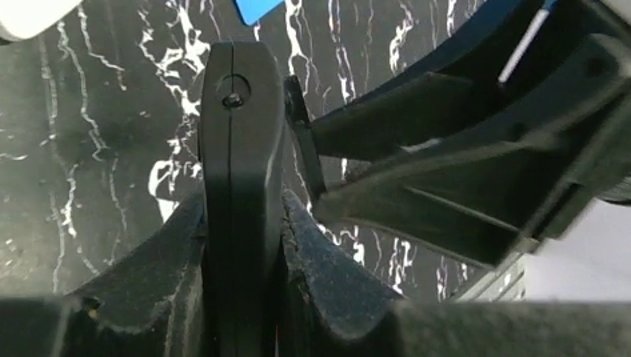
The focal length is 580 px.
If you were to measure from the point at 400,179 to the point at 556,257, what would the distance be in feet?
2.172

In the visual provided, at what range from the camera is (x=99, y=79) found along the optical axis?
27.6cm

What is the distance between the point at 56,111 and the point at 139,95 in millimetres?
49

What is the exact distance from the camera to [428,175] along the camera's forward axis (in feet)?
0.747

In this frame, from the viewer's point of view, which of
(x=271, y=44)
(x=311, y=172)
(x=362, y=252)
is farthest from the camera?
(x=362, y=252)

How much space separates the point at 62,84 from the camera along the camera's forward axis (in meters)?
0.259

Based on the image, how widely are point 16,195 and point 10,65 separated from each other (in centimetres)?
5.7

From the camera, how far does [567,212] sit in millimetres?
237

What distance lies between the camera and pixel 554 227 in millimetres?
242

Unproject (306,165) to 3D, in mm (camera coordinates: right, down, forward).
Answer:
(-5, -6, 246)

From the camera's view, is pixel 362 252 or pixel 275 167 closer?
pixel 275 167

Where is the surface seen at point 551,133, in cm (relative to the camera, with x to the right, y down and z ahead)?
(8.0, -1.6, 20.6)

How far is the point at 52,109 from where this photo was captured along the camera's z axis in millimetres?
256

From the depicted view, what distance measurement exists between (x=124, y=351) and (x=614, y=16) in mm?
228

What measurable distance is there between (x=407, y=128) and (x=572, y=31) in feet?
0.250

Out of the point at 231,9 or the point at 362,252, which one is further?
the point at 362,252

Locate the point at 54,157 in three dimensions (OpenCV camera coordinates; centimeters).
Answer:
(-12.2, -0.9, 25.9)

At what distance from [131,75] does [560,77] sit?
0.201 m

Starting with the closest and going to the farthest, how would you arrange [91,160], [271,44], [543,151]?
[543,151]
[91,160]
[271,44]

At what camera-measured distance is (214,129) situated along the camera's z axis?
9.2 cm

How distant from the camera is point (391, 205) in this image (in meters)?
0.236

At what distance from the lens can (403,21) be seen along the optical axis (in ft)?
1.777

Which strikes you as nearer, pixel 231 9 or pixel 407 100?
pixel 407 100
